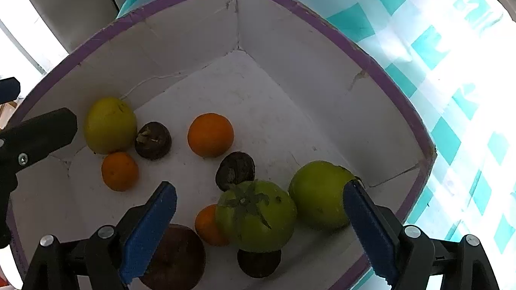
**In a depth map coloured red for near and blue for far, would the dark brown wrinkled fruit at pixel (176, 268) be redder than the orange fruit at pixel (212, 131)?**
yes

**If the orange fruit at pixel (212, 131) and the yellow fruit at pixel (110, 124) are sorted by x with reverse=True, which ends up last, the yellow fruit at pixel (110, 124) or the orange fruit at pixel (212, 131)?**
the yellow fruit

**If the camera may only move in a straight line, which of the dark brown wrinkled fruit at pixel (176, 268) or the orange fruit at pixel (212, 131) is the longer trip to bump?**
the orange fruit

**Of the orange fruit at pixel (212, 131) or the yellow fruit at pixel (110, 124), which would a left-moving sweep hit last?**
the yellow fruit

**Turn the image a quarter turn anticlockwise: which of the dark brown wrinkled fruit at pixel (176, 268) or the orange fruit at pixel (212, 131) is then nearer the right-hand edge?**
the dark brown wrinkled fruit

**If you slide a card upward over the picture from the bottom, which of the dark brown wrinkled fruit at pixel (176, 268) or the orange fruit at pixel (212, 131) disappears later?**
the orange fruit

